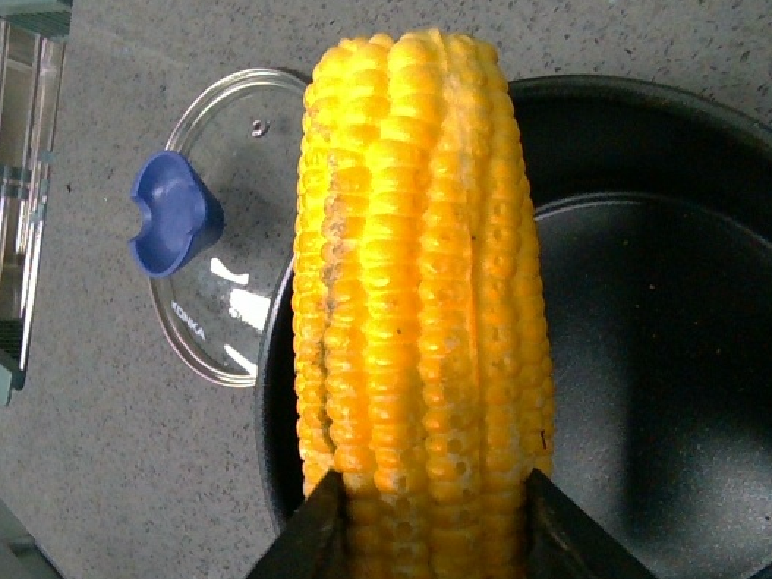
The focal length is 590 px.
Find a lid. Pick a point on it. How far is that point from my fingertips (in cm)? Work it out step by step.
Where the fingertips would meet: at (415, 481), depth ~ 10.0 cm
Lid: at (240, 134), depth ~ 33.1 cm
Ahead = object depth - fingertip depth = 33.1 - 10.0 = 23.1 cm
Right of the fingertips ~ -8.1 cm
Down from the fingertips ~ -14.6 cm
Distance = sqrt(ahead**2 + right**2 + down**2) = sqrt(23.1**2 + (-8.1)**2 + (-14.6)**2) = 28.5 cm
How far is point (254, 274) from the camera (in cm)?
32.5
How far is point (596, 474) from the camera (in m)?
0.208
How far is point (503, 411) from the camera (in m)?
0.093
